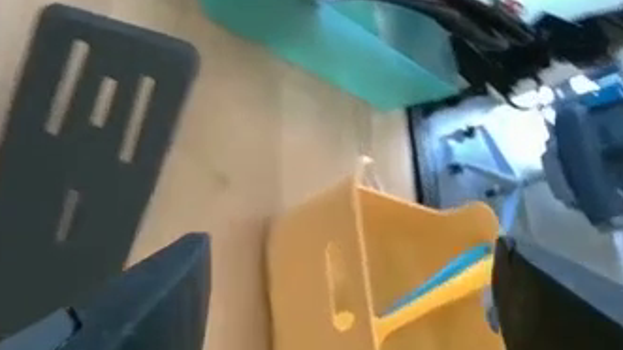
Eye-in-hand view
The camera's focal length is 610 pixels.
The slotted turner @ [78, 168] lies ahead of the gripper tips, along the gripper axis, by 5.8 inches.
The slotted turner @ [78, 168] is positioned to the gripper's left.
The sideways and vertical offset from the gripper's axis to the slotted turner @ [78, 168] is 4.1 inches to the left and 1.6 inches down.
